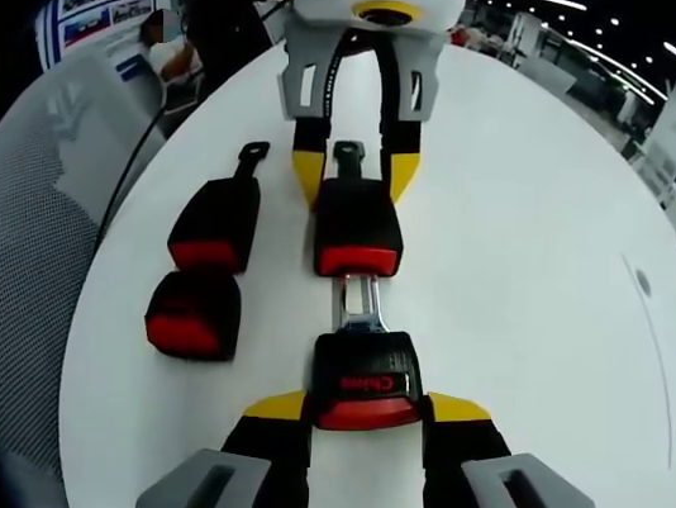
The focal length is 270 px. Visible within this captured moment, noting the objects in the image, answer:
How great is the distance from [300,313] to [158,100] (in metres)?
1.966

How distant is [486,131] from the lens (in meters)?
0.323

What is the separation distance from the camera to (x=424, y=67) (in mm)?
138

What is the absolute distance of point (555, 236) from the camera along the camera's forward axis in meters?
0.204

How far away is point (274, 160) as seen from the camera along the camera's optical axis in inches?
9.52

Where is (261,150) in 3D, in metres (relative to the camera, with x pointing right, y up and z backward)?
(-0.077, 0.102, -0.244)

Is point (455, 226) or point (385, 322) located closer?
point (385, 322)

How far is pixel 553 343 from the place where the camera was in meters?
0.140

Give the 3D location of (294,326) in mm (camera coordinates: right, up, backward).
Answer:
(-25, -41, -149)

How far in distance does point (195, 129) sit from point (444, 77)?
1.746 ft

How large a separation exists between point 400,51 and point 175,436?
10.47 inches

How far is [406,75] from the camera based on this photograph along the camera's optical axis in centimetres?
14.2

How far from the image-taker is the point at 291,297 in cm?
16.0

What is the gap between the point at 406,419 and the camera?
0.100 metres

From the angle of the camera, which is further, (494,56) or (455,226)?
(494,56)

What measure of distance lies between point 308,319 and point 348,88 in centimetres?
38.1

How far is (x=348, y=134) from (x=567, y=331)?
285 mm

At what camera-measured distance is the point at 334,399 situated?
0.101 metres

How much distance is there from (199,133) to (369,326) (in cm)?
30.4

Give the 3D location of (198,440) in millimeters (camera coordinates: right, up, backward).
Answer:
(-79, -100, -105)

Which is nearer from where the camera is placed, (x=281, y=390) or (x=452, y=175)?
(x=281, y=390)

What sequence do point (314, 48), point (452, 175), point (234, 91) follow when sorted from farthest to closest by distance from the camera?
1. point (234, 91)
2. point (452, 175)
3. point (314, 48)

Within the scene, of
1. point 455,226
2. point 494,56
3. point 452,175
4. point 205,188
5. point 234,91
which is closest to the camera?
point 205,188
